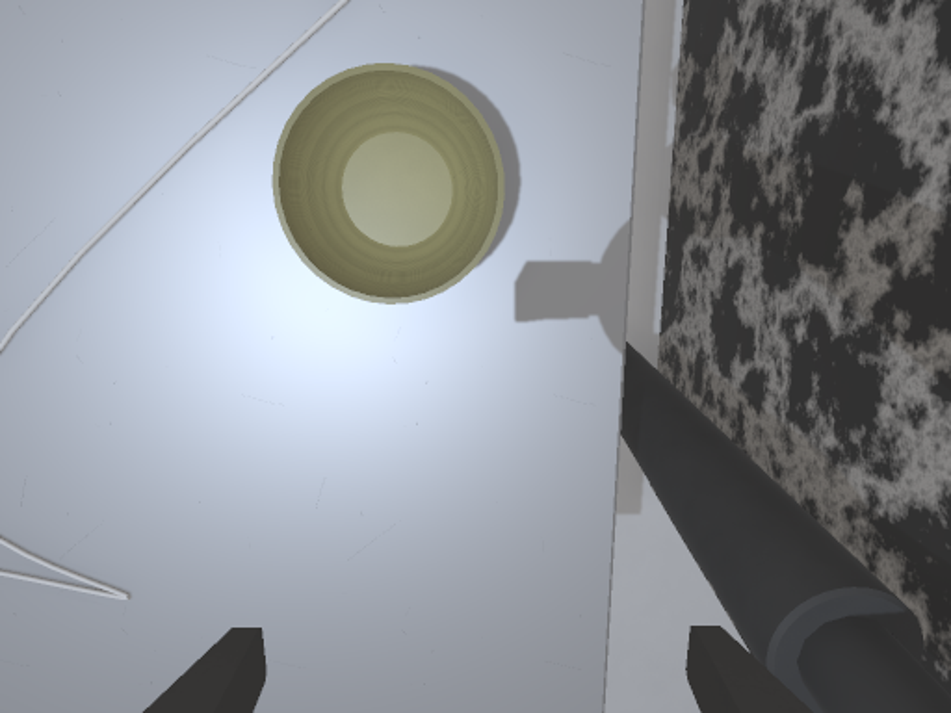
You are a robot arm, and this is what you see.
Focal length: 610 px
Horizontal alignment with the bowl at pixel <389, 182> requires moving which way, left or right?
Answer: left
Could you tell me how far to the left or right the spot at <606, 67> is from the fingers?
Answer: right: 2.5 in
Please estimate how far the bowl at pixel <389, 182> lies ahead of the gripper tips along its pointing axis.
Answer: roughly 8.8 in
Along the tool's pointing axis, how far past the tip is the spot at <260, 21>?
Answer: roughly 9.1 in
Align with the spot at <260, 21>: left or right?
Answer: left
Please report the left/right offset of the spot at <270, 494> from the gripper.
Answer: left: 4.7 in
